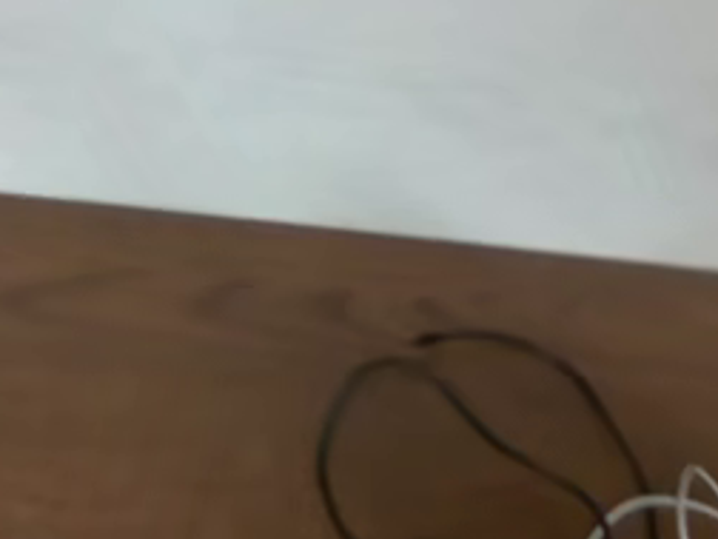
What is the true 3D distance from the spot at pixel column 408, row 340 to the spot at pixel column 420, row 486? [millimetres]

124 mm.

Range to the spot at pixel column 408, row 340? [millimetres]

692 mm.

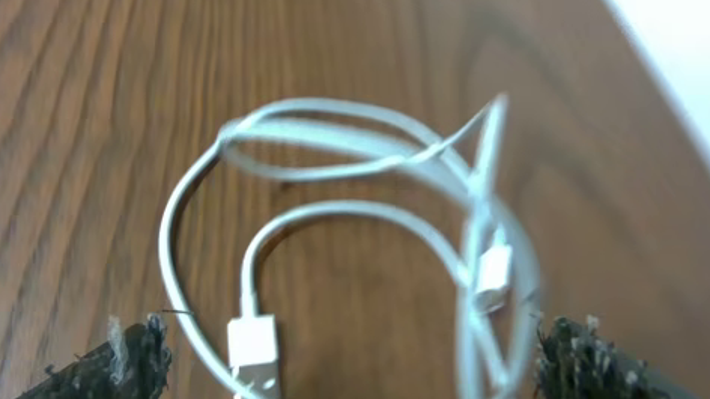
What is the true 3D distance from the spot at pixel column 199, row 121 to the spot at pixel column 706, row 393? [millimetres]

218 mm.

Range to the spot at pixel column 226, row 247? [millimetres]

167 mm.

